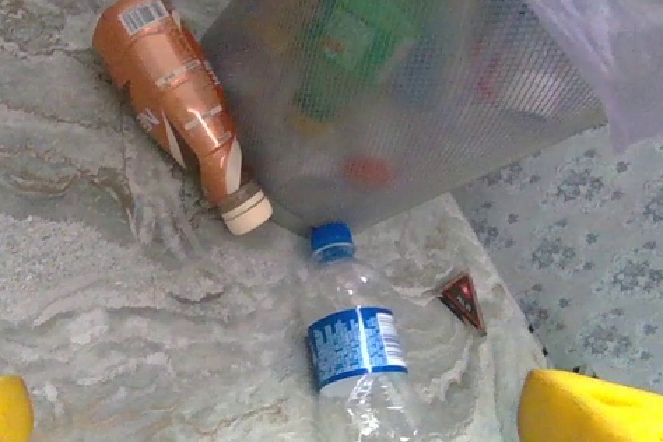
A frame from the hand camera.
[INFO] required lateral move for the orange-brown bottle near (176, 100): left
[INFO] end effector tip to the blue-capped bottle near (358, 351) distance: 9.9 inches
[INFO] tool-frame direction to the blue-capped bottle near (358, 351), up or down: down
